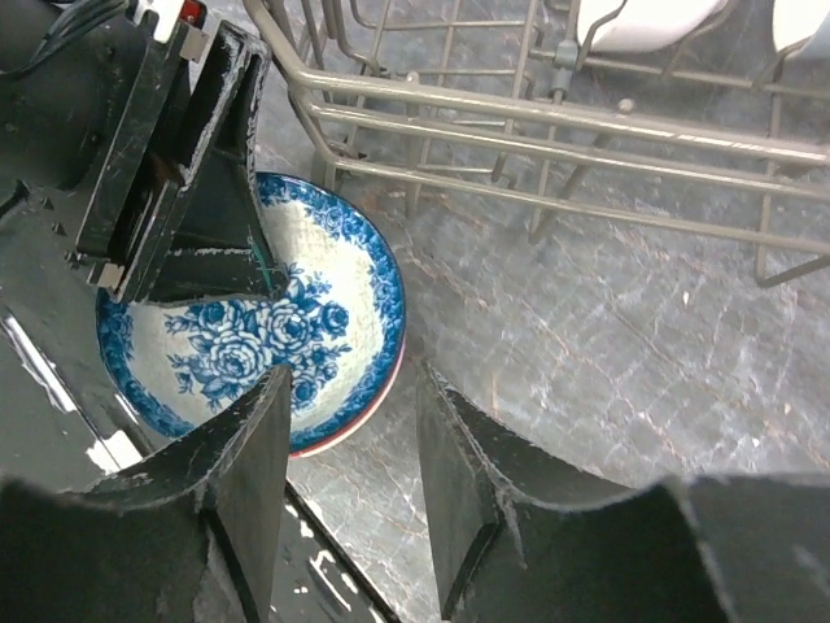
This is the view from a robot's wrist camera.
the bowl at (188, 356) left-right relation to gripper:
left
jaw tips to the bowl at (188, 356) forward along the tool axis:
5.9 cm
